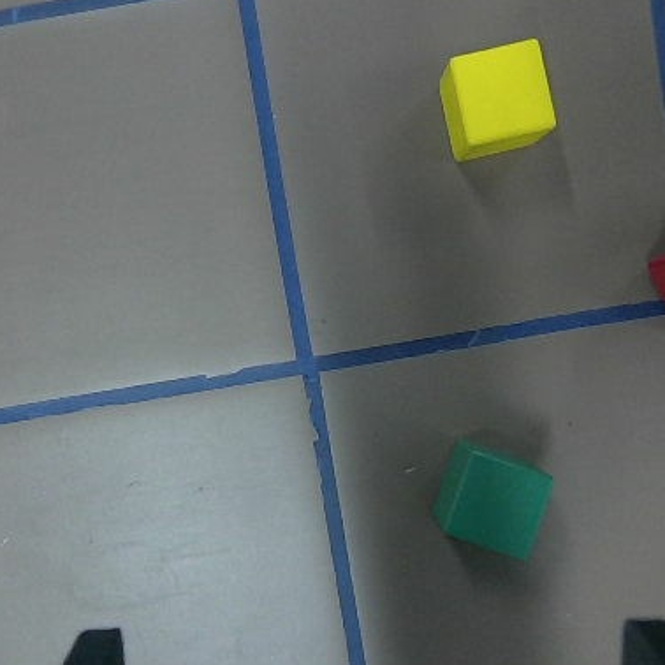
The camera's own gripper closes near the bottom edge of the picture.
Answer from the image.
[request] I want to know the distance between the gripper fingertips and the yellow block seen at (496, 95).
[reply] about 356 millimetres
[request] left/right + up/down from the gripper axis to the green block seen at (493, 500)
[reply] right by 90 millimetres / down by 58 millimetres
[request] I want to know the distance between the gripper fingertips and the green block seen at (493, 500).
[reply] about 305 millimetres
